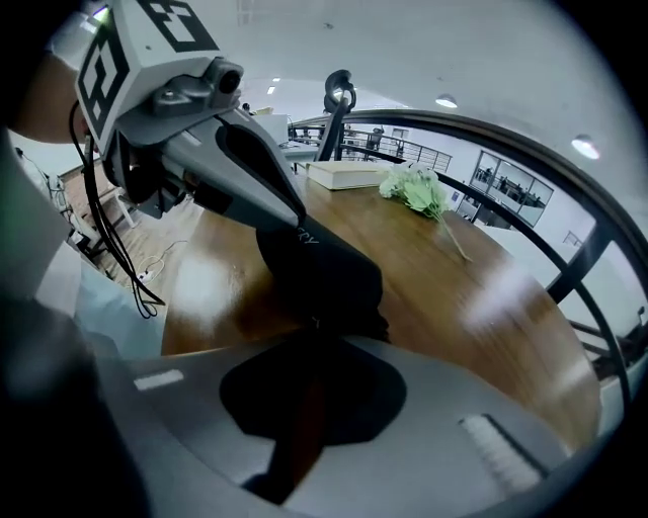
Less than 8.3 m from the camera: is that where the spot at pixel 407,151 is? (Y/N)
=> Y
Not the pixel distance, the real one: how far is the spot at pixel 240,291 from the spot at pixel 298,235? Roughly is fine.
=> 0.09 m
Verify: the spot at pixel 443,190 has smaller depth from the camera than the spot at pixel 240,291. (Y/N)
=> N
Can you see whether the spot at pixel 316,152 or the spot at pixel 298,235 is farther from the camera?
=> the spot at pixel 316,152
